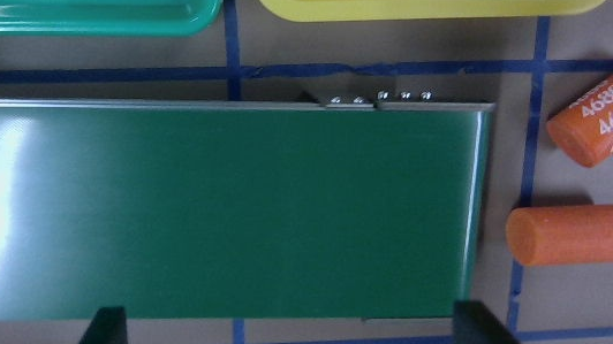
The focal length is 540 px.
- In this wrist-cam shot, is the plain orange cylinder at (570, 235) on the left or the right side of the fingers?
- Right.
- Along the approach axis, how far is the plain orange cylinder at (570, 235) ahead of the jaws? I need it in cm.
- 25.0 centimeters.
